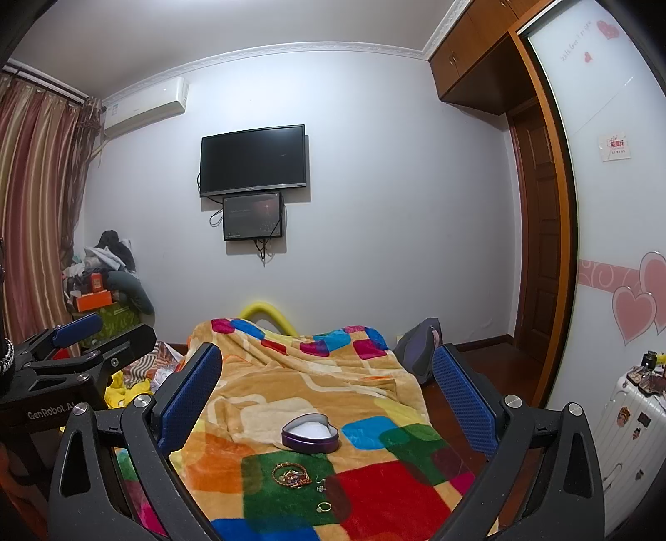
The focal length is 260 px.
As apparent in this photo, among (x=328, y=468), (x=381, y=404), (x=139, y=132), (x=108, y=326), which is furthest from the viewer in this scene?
(x=139, y=132)

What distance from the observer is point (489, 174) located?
64.73 inches

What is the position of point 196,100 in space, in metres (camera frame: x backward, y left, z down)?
(-1.473, 0.990, -1.359)

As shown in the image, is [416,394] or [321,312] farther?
[321,312]

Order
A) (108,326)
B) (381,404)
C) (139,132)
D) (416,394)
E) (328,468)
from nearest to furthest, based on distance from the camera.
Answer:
(328,468) < (381,404) < (416,394) < (108,326) < (139,132)

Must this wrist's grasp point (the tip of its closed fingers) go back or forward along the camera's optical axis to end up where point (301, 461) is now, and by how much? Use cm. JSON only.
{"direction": "forward", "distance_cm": 22.1}

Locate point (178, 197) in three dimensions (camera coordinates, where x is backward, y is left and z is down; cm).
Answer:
(-157.9, 104.4, -55.4)

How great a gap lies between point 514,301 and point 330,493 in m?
2.224

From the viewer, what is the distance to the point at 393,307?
1.747m

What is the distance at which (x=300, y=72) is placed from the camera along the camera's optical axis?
1484mm

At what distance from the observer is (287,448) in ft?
1.255

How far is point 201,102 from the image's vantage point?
4.857ft

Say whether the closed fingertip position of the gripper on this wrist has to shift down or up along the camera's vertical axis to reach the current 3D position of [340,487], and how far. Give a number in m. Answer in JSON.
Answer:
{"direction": "down", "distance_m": 0.281}

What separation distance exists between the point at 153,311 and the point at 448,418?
2146 mm

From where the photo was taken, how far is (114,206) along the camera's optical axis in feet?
5.071

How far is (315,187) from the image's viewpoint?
5.299ft

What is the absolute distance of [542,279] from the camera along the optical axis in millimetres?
1426

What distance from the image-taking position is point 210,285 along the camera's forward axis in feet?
5.493

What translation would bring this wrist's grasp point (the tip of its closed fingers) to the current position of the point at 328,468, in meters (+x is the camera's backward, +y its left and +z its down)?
(-0.201, -0.006, 0.276)

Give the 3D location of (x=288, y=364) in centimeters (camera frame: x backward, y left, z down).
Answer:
(-82.9, 12.0, 30.3)

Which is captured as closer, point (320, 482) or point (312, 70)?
point (320, 482)

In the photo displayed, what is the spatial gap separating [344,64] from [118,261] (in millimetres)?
2257

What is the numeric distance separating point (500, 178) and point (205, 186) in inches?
89.13

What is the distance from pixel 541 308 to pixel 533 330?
0.664ft

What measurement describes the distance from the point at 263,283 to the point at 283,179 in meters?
0.691

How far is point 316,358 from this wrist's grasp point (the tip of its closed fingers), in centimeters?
85.2

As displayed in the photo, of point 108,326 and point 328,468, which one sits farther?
point 108,326
